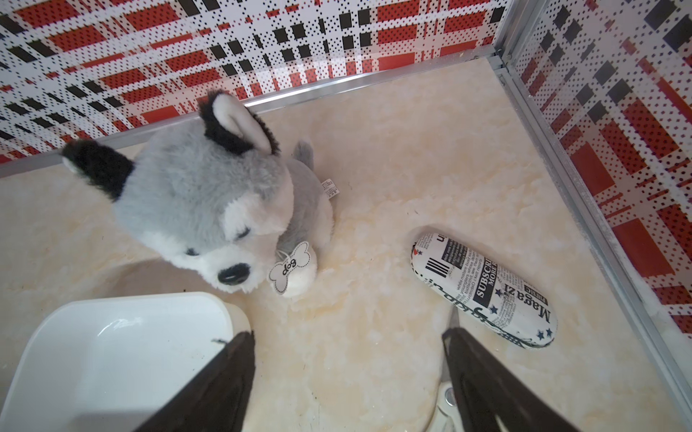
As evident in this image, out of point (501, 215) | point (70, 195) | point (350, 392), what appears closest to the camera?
point (350, 392)

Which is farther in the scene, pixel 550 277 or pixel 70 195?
pixel 70 195

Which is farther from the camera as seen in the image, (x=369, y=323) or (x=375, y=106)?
(x=375, y=106)

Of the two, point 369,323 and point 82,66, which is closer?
point 369,323

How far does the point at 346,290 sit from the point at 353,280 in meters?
0.015

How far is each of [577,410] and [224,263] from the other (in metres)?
0.363

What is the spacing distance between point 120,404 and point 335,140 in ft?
1.410

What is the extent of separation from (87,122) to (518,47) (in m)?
0.832

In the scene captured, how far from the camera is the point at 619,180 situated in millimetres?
327

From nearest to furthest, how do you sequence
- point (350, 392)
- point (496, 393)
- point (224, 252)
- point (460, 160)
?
point (496, 393), point (224, 252), point (350, 392), point (460, 160)

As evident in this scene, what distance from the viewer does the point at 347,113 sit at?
0.417 metres

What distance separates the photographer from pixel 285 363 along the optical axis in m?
0.293

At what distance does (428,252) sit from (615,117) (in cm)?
30.4

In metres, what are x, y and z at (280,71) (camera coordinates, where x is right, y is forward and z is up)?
(-0.130, 0.463, 0.252)

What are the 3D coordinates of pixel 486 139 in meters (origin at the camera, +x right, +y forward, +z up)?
(0.209, 0.367, 0.103)

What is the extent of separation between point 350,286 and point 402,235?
3.68 inches

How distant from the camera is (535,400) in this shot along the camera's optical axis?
6.2 centimetres

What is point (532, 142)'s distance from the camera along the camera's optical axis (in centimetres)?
37.7

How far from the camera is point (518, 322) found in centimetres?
24.8

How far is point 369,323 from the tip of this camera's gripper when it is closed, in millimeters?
217

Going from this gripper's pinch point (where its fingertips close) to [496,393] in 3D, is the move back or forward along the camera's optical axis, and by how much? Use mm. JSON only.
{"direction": "back", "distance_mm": 29}

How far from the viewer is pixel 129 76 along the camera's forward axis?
1.373ft

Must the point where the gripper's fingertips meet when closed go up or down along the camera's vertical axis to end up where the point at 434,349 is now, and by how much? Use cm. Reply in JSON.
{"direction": "down", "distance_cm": 9.7}

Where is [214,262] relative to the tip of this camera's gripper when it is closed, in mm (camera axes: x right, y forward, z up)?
(-93, 71, 18)

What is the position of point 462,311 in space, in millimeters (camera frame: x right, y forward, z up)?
(135, 288, -110)

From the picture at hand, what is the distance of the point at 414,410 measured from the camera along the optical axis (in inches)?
10.32

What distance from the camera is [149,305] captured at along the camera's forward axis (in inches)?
11.77
